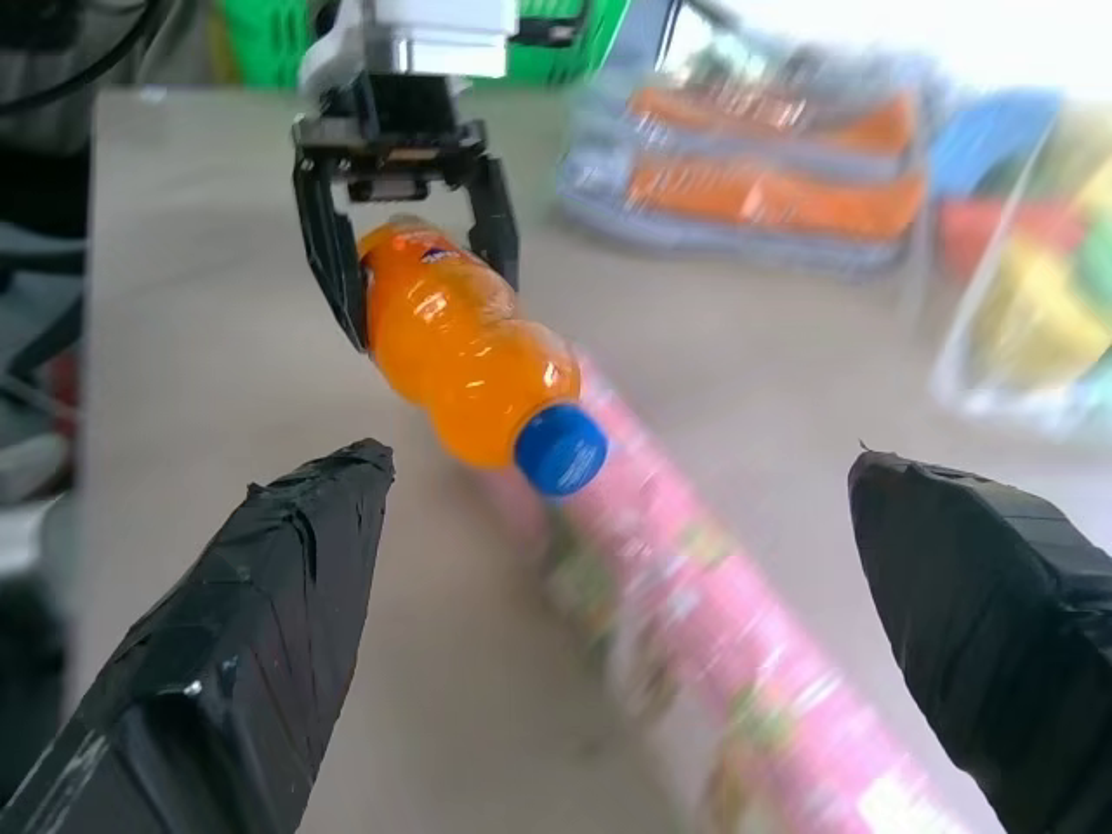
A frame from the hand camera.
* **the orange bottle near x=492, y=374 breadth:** 4 cm
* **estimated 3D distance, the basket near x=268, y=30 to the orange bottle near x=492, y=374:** 45 cm
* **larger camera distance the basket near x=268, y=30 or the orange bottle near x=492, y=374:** The basket
